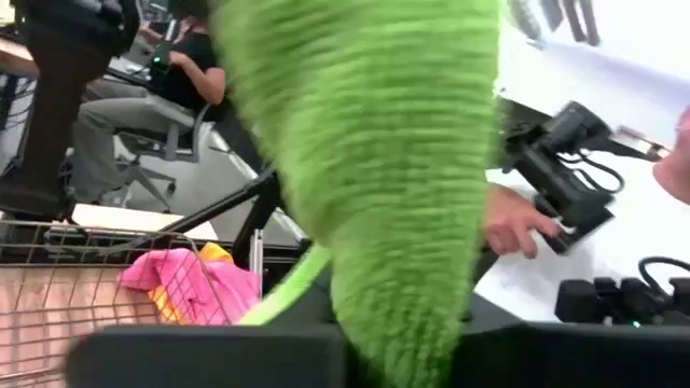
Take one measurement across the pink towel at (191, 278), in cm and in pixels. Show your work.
True size ≈ 9.9 cm
Edges: (181, 314), (198, 258)
Apparent size = √((198 − 181)² + (314 − 258)²) = 59 px
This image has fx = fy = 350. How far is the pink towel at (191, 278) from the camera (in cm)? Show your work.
Distance from the camera = focal length × true size / apparent size = 350 × 9.9 / 59 = 58.7 cm
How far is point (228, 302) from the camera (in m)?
0.619
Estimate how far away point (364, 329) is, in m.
0.059
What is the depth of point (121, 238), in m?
0.625
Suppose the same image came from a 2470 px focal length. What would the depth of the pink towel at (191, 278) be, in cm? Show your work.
Distance from the camera = focal length × true size / apparent size = 2470 × 9.9 / 59 = 414.5 cm
